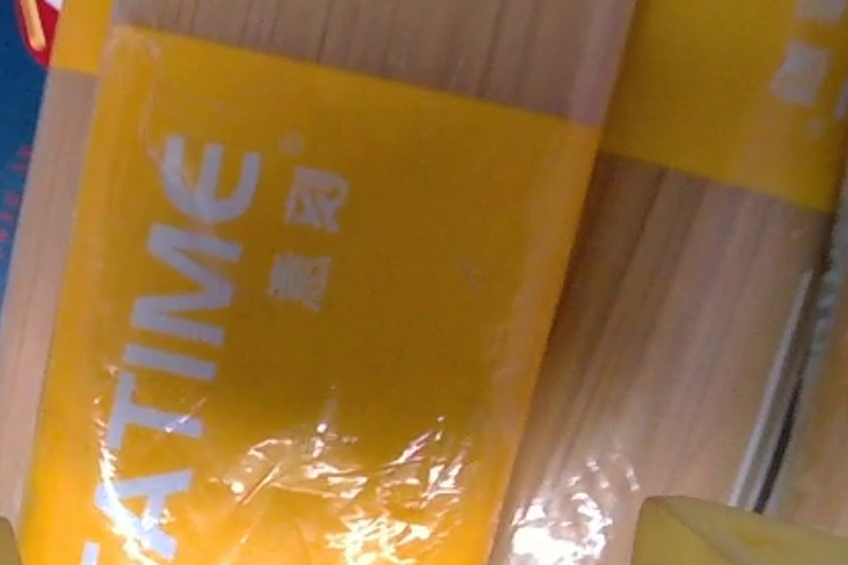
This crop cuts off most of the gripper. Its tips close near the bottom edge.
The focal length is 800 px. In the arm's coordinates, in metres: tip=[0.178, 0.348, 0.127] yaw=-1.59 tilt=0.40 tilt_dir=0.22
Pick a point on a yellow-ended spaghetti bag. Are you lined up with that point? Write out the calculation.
Yellow-ended spaghetti bag: at (306, 355)
Where the gripper would land: (346, 447)
Gap right in the image ≈ -0.005 m
Gap up in the image ≈ 0.016 m
Image right, in the arm's axes = (cos(yaw), sin(yaw)) = (cos(-1.59), sin(-1.59)) = (-0.019, -1.000)
Image up, in the arm's axes = (-sin(yaw), cos(yaw)) = (1.000, -0.019)
Move = gap right · image right + gap up · image up = -0.005 · (-0.019, -1.000) + 0.016 · (1.000, -0.019) = (0.016, 0.005) m
Target = tip + move = (0.178, 0.348) + (0.016, 0.005) = (0.194, 0.353) m
Length of the move = √(0.016² + 0.005²) = 0.017 m
Lined up (within 0.02 m)? 0.017 < 0.02, so yes
